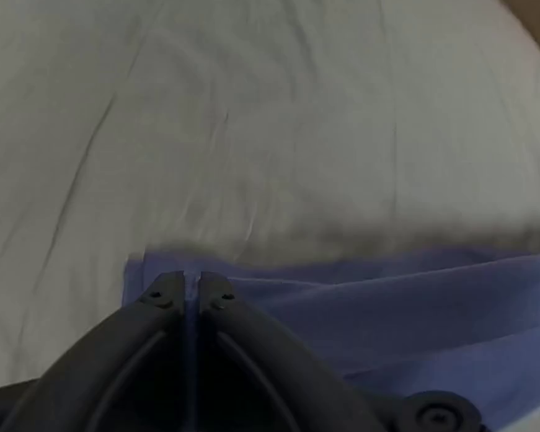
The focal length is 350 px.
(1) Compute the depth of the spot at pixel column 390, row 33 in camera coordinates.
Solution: approx. 42.4 cm
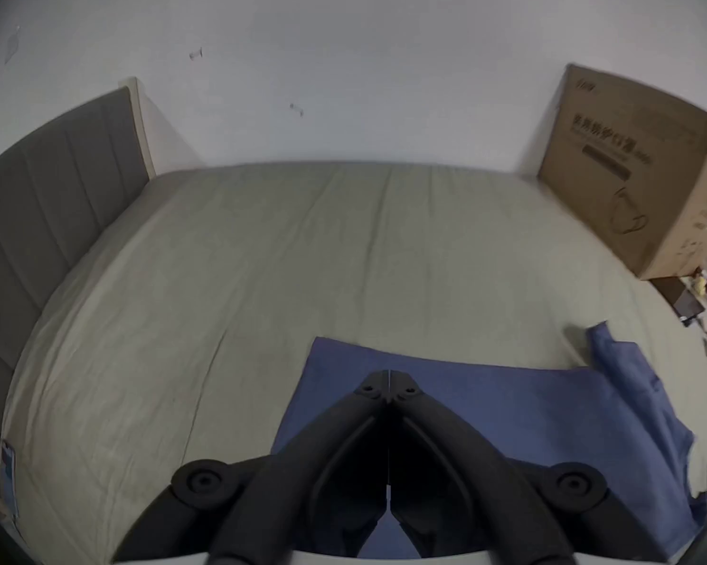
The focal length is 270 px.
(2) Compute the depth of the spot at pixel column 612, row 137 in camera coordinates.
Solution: approx. 44.3 cm
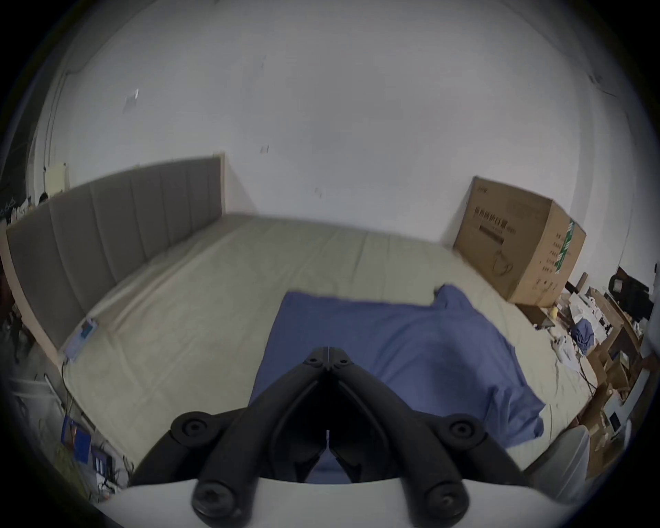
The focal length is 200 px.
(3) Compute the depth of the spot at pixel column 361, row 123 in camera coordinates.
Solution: approx. 84.1 cm
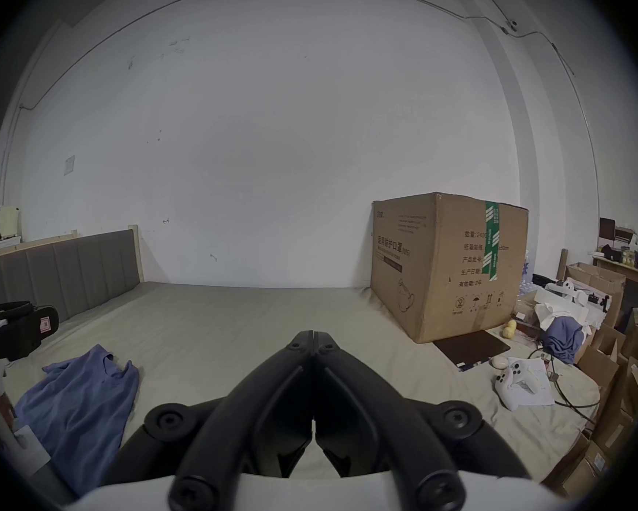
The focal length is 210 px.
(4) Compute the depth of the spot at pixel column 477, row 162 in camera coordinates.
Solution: approx. 109.8 cm
